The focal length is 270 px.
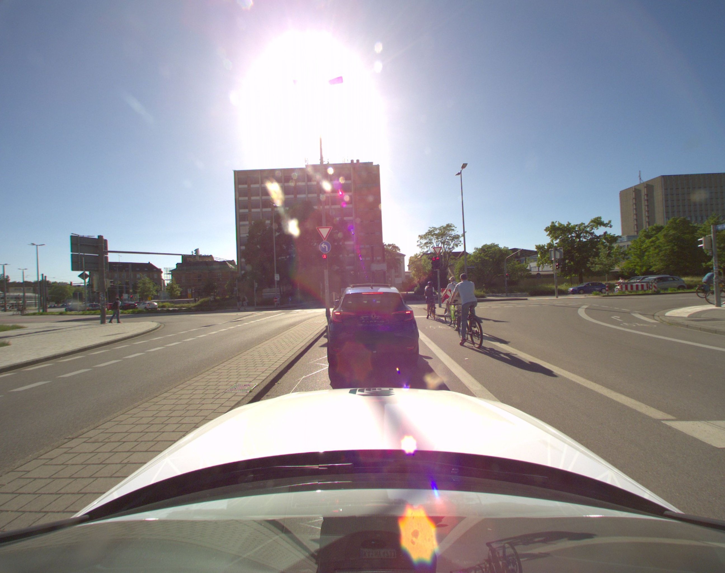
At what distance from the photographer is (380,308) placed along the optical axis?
5.05m

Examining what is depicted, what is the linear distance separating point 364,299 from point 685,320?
11530 mm

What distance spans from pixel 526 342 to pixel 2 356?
14988 mm

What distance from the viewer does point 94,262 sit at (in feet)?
62.9

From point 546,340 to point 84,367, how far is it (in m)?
11.3

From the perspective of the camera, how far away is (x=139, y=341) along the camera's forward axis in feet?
32.3

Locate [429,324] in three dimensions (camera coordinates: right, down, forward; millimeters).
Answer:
(2462, 1527, 10737)

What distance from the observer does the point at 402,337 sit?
4.90m

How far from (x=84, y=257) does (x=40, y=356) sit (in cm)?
1582

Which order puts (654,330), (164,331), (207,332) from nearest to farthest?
(654,330), (207,332), (164,331)

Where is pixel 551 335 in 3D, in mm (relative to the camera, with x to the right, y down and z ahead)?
(5356, 1460, 7892)

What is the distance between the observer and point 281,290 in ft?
220

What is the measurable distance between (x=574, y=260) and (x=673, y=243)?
2247cm

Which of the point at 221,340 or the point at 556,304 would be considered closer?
the point at 221,340

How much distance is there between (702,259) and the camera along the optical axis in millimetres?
43999

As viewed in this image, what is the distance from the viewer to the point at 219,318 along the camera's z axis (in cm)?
1777

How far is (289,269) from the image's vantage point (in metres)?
49.4

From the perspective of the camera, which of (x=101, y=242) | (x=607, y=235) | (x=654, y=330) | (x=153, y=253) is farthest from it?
(x=607, y=235)

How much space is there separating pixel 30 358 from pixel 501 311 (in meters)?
17.8

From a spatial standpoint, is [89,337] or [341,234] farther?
[341,234]

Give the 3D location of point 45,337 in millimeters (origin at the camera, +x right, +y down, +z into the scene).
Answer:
(-15074, 2430, 12696)

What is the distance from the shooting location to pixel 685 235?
154ft
